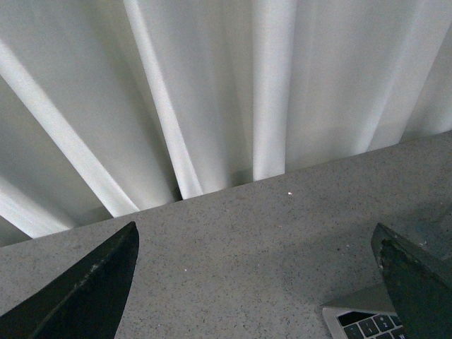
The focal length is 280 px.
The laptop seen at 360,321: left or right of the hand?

right

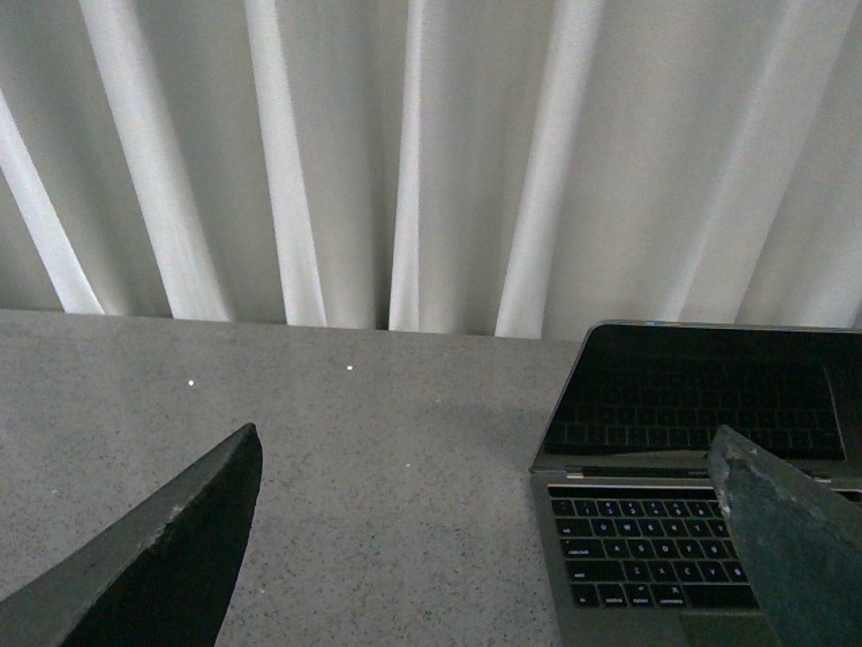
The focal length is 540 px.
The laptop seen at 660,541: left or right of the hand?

right

